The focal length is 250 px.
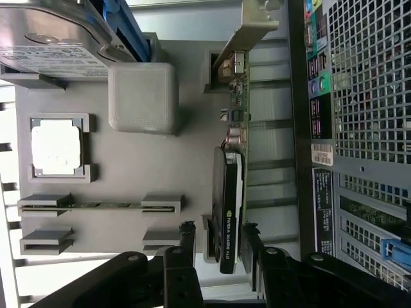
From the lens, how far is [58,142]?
22.8cm

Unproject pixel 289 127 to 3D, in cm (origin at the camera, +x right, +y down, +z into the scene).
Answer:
(8.5, -3.0, 25.2)

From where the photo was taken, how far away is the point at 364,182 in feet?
0.636

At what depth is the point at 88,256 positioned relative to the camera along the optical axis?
260 millimetres

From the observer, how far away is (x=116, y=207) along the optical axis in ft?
0.750

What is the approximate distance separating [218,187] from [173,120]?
0.098m

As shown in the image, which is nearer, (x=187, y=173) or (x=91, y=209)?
(x=91, y=209)

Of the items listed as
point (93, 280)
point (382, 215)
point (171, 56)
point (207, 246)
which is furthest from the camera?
point (171, 56)

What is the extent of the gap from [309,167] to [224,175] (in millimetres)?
108

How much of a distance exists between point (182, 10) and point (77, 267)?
0.280 metres

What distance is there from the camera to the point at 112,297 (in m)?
0.088

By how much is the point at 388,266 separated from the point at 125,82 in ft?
0.628

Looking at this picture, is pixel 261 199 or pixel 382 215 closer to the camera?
pixel 382 215

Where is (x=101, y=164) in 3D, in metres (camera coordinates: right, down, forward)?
(-0.100, 0.007, 0.246)

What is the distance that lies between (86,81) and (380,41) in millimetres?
230

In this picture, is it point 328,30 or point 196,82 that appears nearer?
point 328,30

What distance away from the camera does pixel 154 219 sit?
25.0cm

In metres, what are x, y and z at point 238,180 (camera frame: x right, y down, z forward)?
(0.023, 0.016, 0.173)

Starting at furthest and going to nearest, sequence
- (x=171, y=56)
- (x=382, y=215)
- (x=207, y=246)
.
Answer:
(x=171, y=56) > (x=207, y=246) > (x=382, y=215)

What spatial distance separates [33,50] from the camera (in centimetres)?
14.9

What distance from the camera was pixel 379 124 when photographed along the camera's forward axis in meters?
0.146

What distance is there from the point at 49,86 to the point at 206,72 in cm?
14.6

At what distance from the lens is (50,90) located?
0.778 ft
